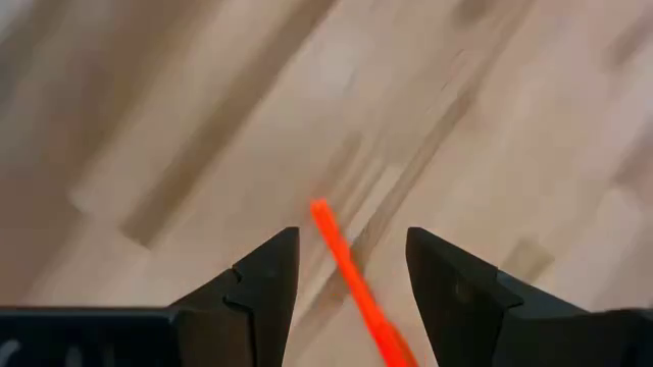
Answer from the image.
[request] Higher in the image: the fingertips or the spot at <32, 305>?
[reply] the fingertips
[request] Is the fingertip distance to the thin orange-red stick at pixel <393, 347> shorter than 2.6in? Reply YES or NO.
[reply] NO
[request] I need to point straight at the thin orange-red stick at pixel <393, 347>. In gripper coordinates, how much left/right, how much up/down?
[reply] right: 1.1in, then down: 4.1in
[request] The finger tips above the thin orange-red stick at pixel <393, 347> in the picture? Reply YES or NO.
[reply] YES
